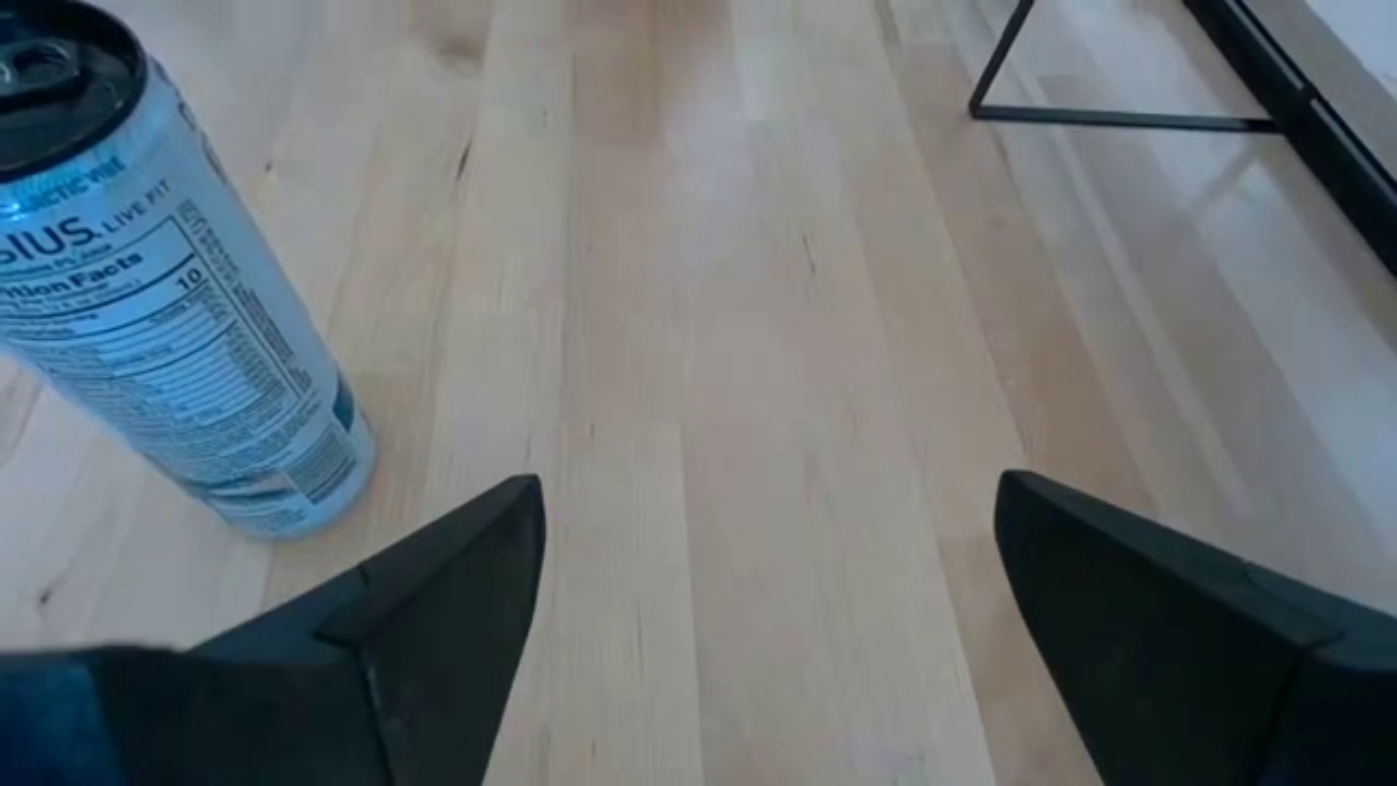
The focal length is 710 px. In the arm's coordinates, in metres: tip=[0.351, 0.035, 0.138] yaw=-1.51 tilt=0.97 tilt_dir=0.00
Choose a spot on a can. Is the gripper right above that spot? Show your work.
Can: pixel (153, 313)
Where the gripper would land: (696, 705)
Error right in the image ≈ -0.122 m
Error up in the image ≈ 0.051 m
Image right, in the arm's axes = (cos(yaw), sin(yaw)) = (cos(-1.51), sin(-1.51)) = (0.061, -0.998)
Image up, in the arm's axes = (-sin(yaw), cos(yaw)) = (0.998, 0.061)
Move = error right · image right + error up · image up = -0.122 · (0.061, -0.998) + 0.051 · (0.998, 0.061) = (0.043, 0.125) m
Target = tip + move = (0.351, 0.035) + (0.043, 0.125) = (0.394, 0.160) m
Distance to move = √(0.043² + 0.125²) = 0.132 m
Lined up (within 0.02 m)? 0.132 ≥ 0.02, so no
